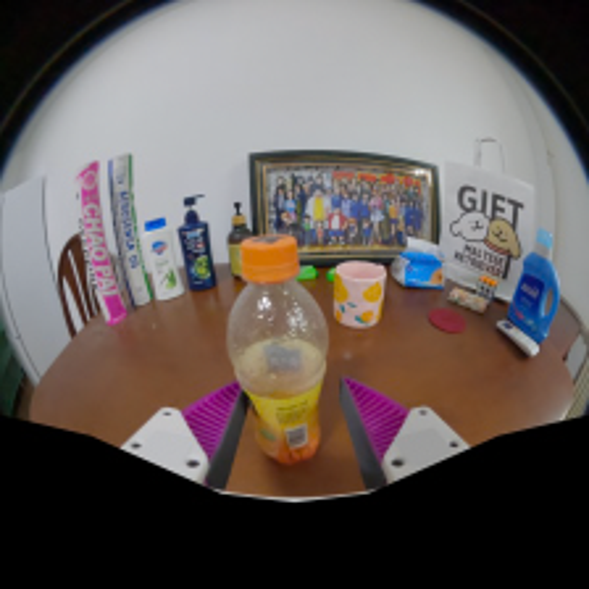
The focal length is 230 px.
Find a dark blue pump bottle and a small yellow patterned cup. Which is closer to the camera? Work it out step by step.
Dark blue pump bottle: at (198, 248), depth ≈ 52.0 cm
Small yellow patterned cup: at (361, 293), depth ≈ 36.8 cm
Comparison: 36.8 < 52.0
Answer: small yellow patterned cup
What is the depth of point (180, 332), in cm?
40.5
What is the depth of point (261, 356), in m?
0.115
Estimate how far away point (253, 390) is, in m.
0.124
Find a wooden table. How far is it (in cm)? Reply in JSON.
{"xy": [145, 356], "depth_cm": 33.6}
